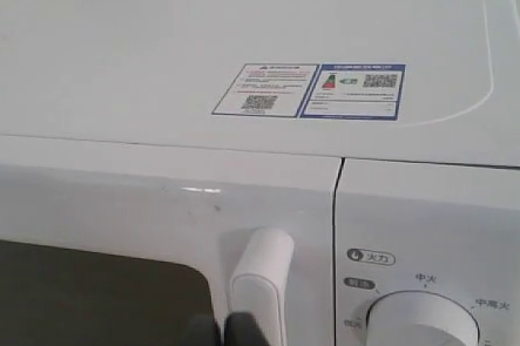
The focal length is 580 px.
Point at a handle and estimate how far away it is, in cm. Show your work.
Location: (261, 279)
Edges: (230, 291), (285, 295)
Apparent size = √((285 − 230)² + (295 − 291)²) = 55 px
Actual size ≈ 2.3 cm
Depth = focal length × actual size / apparent size = 580 × 2.3 / 55 = 24.3 cm
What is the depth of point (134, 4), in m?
0.529
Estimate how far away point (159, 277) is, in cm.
31.0
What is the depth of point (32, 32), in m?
0.488
